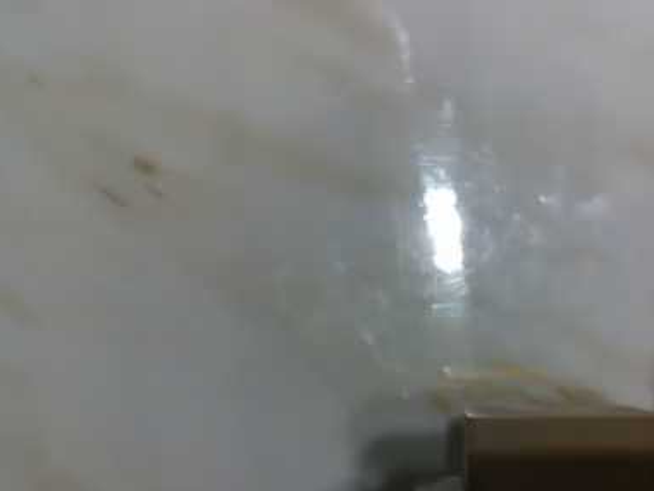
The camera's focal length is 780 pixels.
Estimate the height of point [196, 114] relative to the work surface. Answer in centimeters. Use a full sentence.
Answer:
Measured up from the work surface, point [196, 114] is at 0.0 cm.
